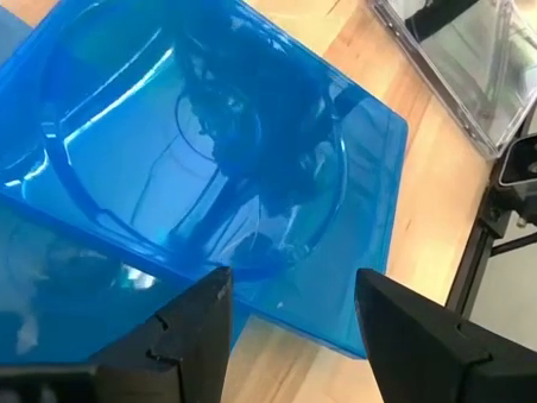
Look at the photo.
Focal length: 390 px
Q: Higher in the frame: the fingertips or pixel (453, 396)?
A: the fingertips
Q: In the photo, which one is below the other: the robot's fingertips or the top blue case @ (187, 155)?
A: the robot's fingertips
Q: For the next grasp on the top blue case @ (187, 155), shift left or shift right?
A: left
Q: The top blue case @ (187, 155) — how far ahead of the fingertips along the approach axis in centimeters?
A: 5.8
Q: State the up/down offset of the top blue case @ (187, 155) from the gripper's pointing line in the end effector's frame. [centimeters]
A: 2.6 up
